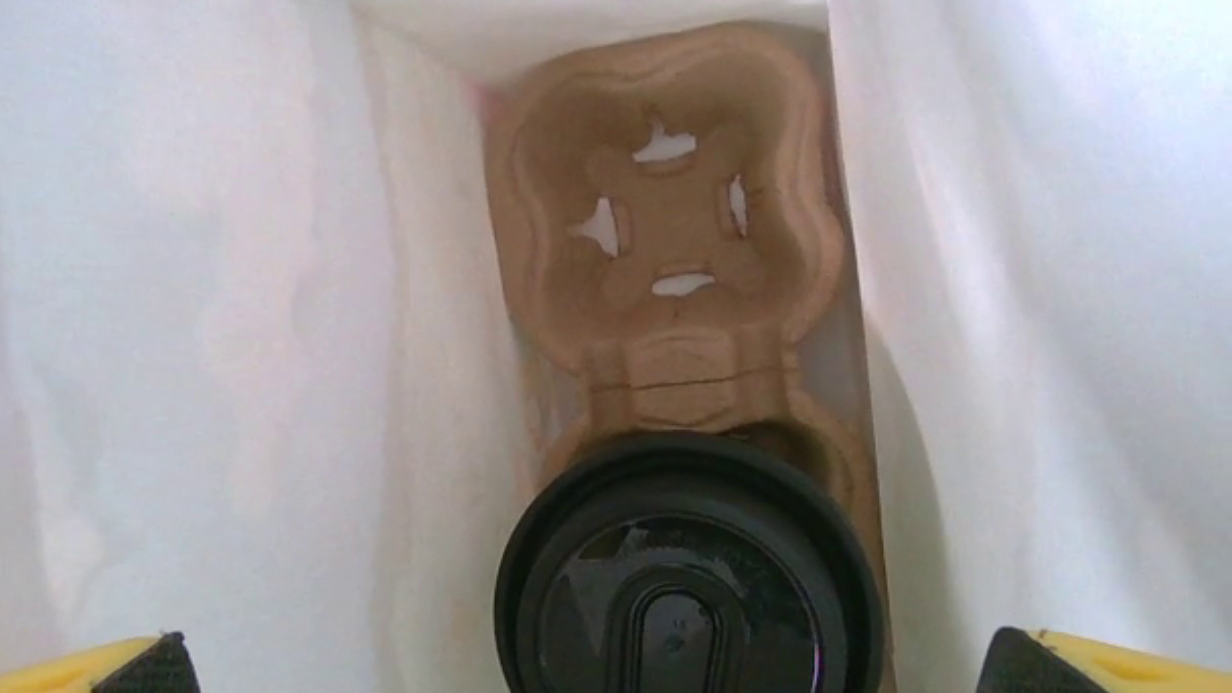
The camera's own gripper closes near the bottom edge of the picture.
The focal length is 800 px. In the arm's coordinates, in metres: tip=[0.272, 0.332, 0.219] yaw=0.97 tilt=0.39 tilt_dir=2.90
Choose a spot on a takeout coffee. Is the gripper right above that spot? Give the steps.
Takeout coffee: at (689, 623)
Where the gripper would land: (638, 498)
Error right in the image ≈ 0.012 m
Error up in the image ≈ -0.027 m
Image right, in the arm's axes = (cos(yaw), sin(yaw)) = (cos(0.97), sin(0.97)) = (0.565, 0.825)
Image up, in the arm's axes = (-sin(yaw), cos(yaw)) = (-0.825, 0.565)
Move = error right × image right + error up × image up = 0.012 × (0.565, 0.825) + (-0.027) × (-0.825, 0.565) = (0.029, -0.005) m
New position = tip + move = (0.272, 0.332) + (0.029, -0.005) = (0.301, 0.327) m
Distance to move = √(0.029² + (-0.005)²) = 0.029 m
Lined up (within 0.02 m)? 0.029 ≥ 0.02, so no
